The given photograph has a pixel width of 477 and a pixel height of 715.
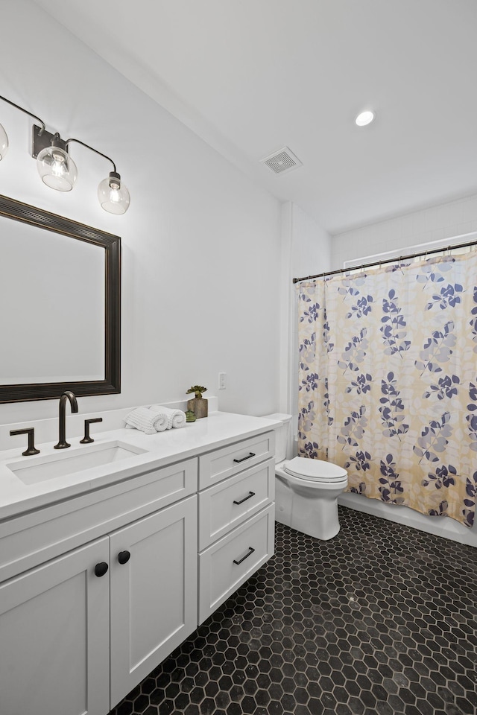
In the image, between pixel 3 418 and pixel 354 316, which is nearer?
pixel 3 418

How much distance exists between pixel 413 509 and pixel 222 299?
2.03 m

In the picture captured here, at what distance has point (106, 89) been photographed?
152 centimetres

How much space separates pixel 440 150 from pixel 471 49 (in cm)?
71

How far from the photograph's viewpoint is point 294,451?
2814mm

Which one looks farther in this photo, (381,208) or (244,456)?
(381,208)

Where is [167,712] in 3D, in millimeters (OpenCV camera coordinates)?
(-239, 1192, 1045)

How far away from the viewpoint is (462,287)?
80.7 inches

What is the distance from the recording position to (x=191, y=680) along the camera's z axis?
1.15 meters

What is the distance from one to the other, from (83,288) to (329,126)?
176 cm

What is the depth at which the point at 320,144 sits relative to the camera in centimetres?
208

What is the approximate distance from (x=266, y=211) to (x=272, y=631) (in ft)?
8.97

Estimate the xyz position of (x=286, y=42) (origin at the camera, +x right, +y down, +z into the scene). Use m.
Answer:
(0.22, -1.47, 1.45)

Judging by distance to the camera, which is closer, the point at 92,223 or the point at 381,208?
the point at 92,223

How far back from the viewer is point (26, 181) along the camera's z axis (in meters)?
1.23

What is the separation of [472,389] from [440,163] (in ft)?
5.31

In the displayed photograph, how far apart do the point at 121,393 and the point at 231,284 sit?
3.69ft

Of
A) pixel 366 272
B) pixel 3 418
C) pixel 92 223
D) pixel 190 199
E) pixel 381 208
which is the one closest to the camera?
pixel 3 418

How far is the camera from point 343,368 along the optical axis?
2.55 m

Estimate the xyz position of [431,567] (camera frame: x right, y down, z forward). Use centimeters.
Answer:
(112, 122, 181)

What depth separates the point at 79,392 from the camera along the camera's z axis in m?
1.39

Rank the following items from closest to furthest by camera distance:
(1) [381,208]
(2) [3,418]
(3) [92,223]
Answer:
(2) [3,418] → (3) [92,223] → (1) [381,208]

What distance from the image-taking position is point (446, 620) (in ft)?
4.73
